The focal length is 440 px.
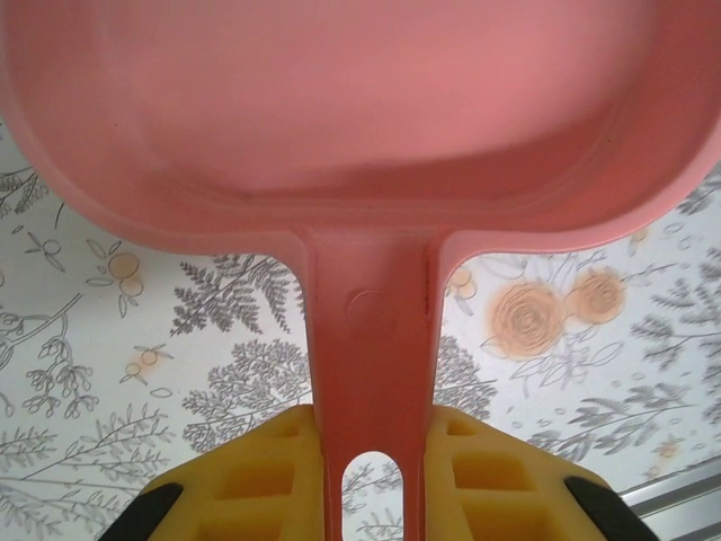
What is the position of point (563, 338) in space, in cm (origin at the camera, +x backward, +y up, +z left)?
(-22.8, -3.5, -10.4)

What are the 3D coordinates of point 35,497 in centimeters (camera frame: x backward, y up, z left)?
(-20.0, -10.4, 15.1)

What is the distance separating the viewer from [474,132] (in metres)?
0.108

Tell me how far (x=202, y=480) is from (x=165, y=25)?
104mm

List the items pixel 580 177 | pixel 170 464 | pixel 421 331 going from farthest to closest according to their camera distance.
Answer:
1. pixel 170 464
2. pixel 580 177
3. pixel 421 331

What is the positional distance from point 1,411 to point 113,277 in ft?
0.256

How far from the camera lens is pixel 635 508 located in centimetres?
24.5

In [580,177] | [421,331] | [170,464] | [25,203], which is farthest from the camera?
[170,464]

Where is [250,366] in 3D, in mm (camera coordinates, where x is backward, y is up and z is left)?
(-207, -45, 54)

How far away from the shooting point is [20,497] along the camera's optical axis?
0.654ft

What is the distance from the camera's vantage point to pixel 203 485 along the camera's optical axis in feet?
0.212

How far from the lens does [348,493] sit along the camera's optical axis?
22.1cm

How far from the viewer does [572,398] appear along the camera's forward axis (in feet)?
0.762

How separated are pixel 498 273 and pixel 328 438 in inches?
6.33

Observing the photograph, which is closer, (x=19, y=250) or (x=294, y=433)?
(x=294, y=433)

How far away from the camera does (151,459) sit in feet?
0.674

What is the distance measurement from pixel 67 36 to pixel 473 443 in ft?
0.382

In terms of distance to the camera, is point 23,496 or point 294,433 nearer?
point 294,433

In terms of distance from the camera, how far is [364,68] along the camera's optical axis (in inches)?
4.29

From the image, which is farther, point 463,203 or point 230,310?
point 230,310

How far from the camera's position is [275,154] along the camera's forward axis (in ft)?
0.361

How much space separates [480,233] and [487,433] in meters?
0.035

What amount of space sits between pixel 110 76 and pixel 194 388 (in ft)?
0.475
